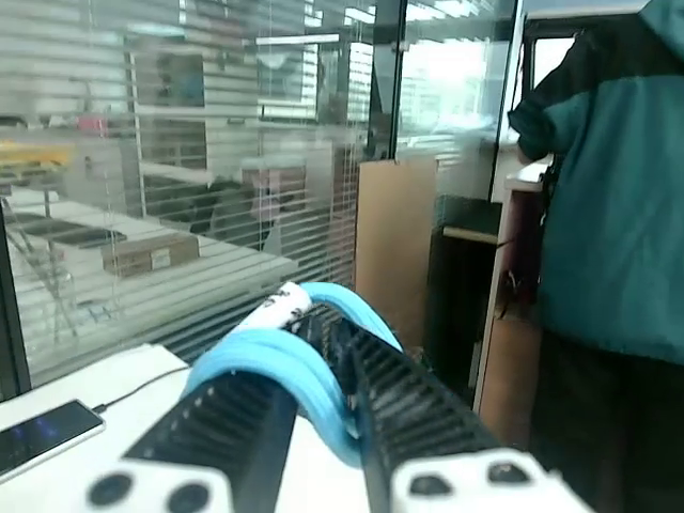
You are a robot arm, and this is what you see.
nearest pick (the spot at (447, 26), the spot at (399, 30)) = spot at (399, 30)
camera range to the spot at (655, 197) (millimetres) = 752
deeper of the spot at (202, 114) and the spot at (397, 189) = spot at (397, 189)
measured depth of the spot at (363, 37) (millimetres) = 1074
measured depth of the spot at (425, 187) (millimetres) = 1415
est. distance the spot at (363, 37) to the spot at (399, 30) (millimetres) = 158
